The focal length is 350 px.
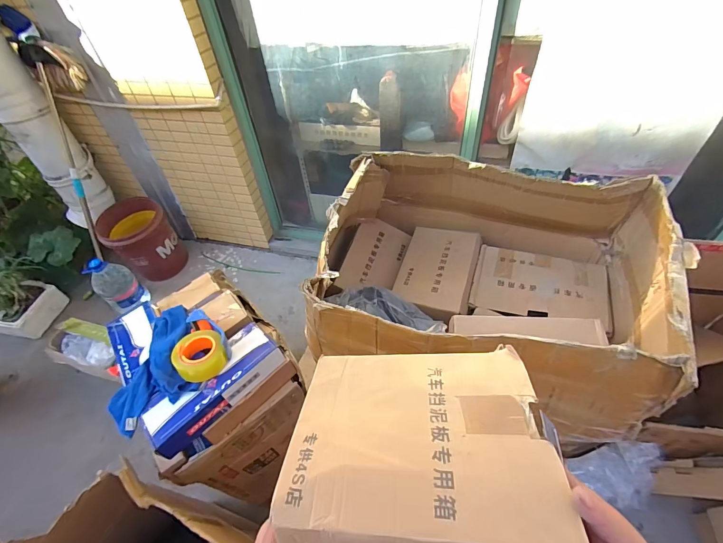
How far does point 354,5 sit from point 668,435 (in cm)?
163.4

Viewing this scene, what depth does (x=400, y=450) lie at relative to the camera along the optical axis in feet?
1.06

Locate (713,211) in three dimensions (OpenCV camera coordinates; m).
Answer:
(1.296, -0.221, 1.281)

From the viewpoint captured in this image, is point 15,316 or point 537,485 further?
point 15,316

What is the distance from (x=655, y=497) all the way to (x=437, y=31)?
1.56 metres

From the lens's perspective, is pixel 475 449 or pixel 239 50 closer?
pixel 475 449

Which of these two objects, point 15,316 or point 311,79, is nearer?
point 311,79

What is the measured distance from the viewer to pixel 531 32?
1043mm

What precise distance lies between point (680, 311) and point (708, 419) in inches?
31.55

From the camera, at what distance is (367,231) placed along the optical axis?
1111mm

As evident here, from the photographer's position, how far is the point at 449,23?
3.635ft

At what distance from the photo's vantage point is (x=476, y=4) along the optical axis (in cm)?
102.7

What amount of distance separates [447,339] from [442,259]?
49.1cm

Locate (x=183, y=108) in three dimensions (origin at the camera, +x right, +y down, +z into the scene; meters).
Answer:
(-0.719, -0.656, 1.403)

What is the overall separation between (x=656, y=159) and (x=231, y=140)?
5.174 feet

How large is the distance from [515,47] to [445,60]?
211 mm

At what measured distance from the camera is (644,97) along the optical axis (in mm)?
1077

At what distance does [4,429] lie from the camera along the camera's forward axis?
1266mm

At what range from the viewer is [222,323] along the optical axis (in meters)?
0.86

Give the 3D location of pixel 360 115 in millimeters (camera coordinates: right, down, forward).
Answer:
(-3, -652, 1456)

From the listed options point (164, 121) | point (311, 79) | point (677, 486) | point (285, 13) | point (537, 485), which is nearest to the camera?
point (537, 485)

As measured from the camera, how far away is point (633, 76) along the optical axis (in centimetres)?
105.5

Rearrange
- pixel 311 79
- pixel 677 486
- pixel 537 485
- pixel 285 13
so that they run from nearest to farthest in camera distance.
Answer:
pixel 537 485 → pixel 677 486 → pixel 285 13 → pixel 311 79
